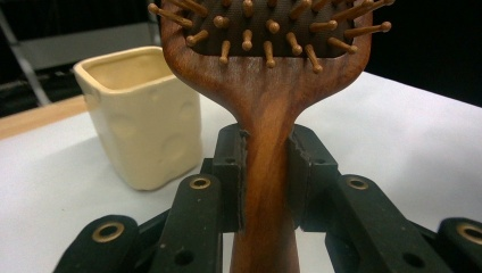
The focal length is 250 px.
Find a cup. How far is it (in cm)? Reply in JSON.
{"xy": [142, 105], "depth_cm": 18.3}
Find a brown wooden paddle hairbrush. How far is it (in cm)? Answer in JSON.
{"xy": [268, 54], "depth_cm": 8.0}
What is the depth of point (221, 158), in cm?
7.5
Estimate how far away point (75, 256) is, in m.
0.05
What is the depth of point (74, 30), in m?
1.45
